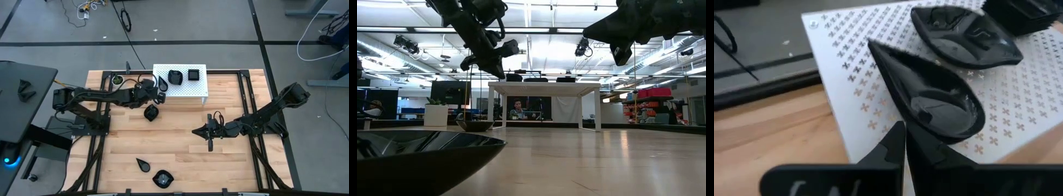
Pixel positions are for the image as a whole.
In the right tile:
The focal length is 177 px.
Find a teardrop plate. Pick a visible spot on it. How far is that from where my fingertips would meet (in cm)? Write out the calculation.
Where the fingertips would meet: at (906, 130), depth ≈ 11.0 cm
Teardrop plate: at (926, 89), depth ≈ 12.7 cm
Forward = object depth - fingertip depth = 12.7 - 11.0 = 1.7 cm
Right of the fingertips ≈ 1.6 cm
Down from the fingertips ≈ -2.7 cm
Total distance = √(forward² + right² + down²) = √(1.7² + 1.6² + (-2.7)²) = 3.6 cm
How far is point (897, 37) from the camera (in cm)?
19.4
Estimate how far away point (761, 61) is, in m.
1.41
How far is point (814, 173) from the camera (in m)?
0.03
